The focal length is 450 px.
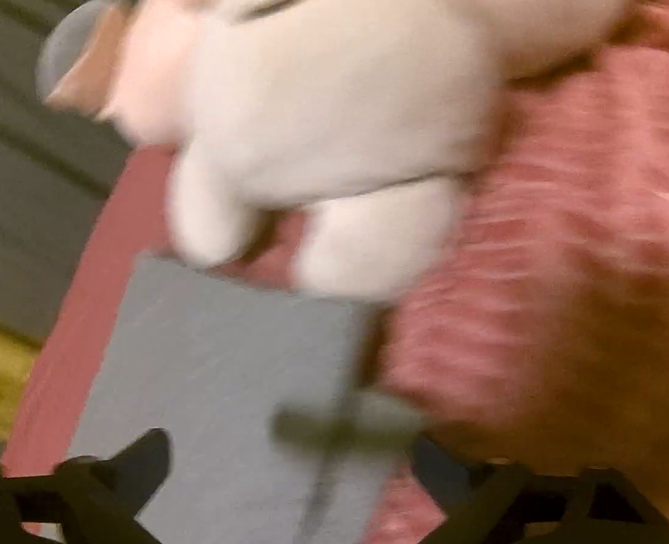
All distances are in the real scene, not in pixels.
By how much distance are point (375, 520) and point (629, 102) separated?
0.21 metres

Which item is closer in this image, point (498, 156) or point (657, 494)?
point (657, 494)

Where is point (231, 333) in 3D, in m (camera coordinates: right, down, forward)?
(-0.057, 0.034, 0.246)

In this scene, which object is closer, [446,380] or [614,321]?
[614,321]

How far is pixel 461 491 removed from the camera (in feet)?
0.32

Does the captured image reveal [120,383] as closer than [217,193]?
No

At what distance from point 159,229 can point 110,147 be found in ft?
2.88

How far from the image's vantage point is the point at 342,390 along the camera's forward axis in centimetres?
18.9

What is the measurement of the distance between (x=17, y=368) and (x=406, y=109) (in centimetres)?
125.7

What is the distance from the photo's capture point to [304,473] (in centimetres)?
18.1

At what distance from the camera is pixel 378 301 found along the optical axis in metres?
0.20

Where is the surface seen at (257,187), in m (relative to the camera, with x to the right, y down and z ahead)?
(-0.035, -0.040, 0.208)

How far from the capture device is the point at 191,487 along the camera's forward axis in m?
0.22

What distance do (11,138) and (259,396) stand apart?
3.585 feet

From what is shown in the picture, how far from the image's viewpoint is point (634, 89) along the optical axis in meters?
0.16

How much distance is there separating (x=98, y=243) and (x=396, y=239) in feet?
1.40

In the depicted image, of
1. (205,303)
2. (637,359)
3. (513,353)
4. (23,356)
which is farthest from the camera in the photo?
(23,356)

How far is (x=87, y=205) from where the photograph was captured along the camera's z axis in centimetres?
106.7

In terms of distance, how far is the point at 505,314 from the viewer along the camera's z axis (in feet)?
0.54

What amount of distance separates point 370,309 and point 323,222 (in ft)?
0.15

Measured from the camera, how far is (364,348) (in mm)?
196

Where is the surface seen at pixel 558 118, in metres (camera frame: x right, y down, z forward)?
(0.103, -0.073, 0.183)

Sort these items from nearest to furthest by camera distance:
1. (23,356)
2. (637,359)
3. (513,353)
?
1. (637,359)
2. (513,353)
3. (23,356)
